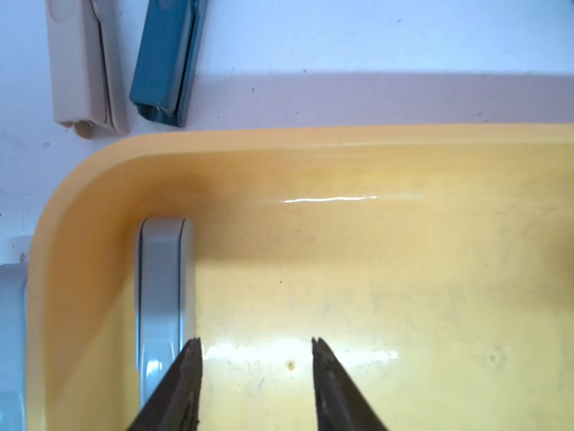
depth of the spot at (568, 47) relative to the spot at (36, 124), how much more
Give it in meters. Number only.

0.052

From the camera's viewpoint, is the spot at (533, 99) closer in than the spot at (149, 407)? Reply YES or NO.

NO

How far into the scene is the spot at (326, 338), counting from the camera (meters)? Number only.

0.183

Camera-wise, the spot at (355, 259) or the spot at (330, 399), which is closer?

spot at (330, 399)

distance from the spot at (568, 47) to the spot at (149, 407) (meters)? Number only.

0.297

